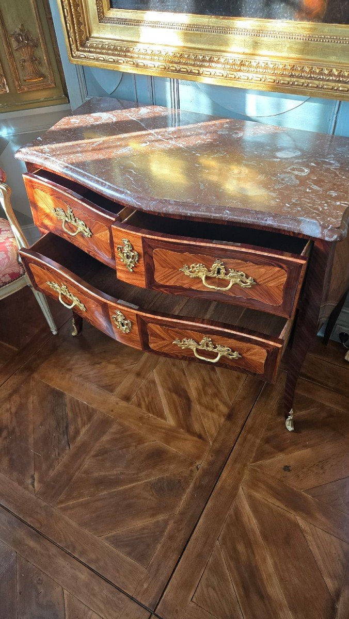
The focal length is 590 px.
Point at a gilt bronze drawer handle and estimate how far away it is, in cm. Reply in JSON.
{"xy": [218, 274], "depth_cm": 178.4}
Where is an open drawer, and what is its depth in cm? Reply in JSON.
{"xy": [158, 313], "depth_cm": 197.6}
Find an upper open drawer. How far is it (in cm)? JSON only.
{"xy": [212, 262], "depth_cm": 176.4}
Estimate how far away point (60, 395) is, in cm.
243.0
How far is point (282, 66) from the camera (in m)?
1.949
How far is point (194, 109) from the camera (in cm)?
226.6
